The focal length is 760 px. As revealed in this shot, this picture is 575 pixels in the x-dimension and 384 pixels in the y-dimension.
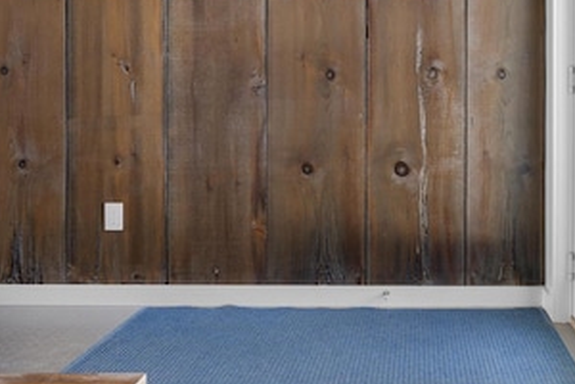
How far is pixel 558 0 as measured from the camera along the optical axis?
2.74 m

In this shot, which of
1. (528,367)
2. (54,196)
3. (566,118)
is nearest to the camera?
(528,367)

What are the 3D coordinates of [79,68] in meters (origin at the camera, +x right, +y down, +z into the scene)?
(-0.84, -0.51, 3.19)

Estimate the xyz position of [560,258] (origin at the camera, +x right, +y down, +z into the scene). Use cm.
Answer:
(104, 26, 283)

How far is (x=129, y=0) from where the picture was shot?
10.3ft

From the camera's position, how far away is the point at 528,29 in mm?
2899

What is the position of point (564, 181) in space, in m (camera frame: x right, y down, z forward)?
(1.05, -0.04, 2.78)

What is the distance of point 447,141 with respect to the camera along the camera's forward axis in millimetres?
3002

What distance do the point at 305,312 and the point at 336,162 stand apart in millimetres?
601

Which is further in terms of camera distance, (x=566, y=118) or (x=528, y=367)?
(x=566, y=118)

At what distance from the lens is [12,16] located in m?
3.21

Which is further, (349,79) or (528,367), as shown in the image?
(349,79)

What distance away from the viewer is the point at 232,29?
10.1ft

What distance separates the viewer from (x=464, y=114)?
2.98 meters

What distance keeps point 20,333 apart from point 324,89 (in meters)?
1.43

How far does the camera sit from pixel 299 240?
315cm

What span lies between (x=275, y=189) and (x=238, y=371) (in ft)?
2.97

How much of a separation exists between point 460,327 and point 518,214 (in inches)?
21.5

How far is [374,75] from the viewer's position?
3.01 meters

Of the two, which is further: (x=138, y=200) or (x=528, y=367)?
(x=138, y=200)

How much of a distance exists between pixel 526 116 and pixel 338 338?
1.15m

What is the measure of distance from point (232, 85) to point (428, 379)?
143 centimetres

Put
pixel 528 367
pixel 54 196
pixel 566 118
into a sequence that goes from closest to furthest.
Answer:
pixel 528 367 → pixel 566 118 → pixel 54 196
